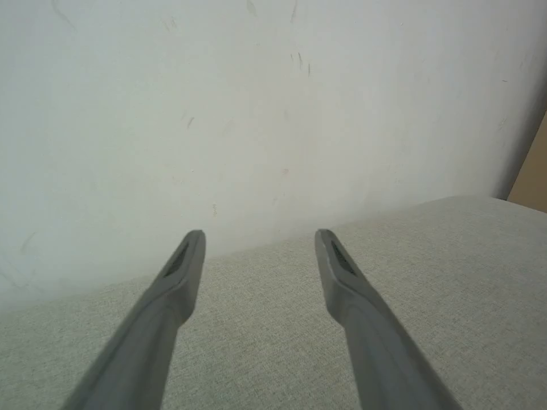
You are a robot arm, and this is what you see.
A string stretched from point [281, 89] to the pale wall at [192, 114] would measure 14 centimeters.
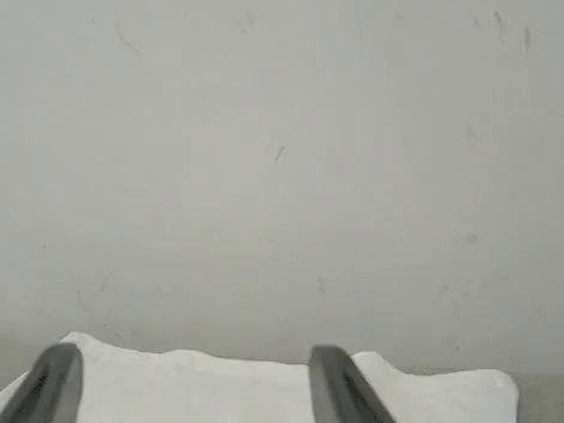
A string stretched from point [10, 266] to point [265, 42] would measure 36 centimeters.
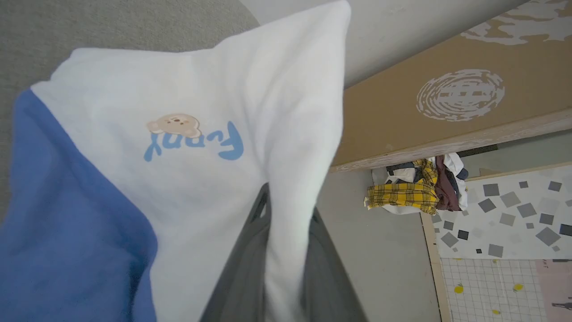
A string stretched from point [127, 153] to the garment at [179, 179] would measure 5 centimeters.
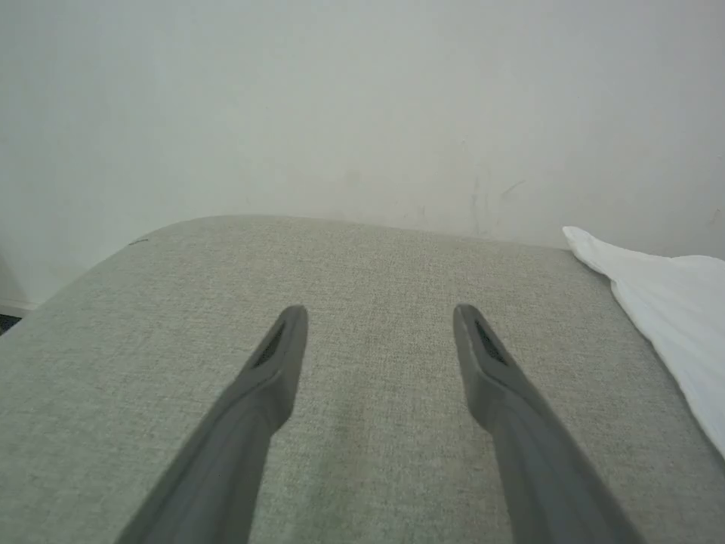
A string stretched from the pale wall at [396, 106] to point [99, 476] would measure 40 centimeters.
